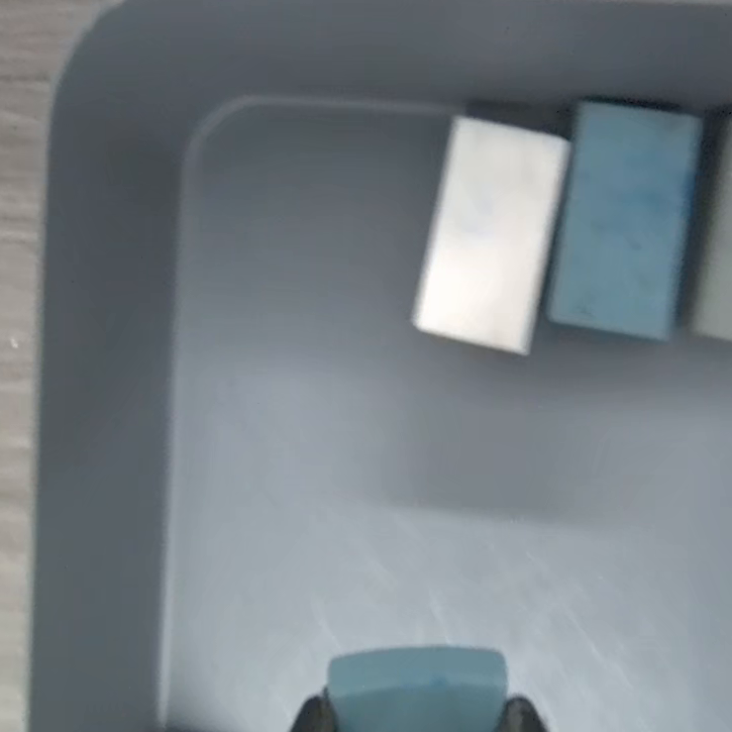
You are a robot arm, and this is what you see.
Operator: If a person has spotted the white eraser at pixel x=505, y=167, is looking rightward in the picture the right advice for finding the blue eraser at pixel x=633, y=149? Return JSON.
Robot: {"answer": "yes"}
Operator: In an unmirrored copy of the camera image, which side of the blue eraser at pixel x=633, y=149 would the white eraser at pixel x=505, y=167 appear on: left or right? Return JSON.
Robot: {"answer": "left"}
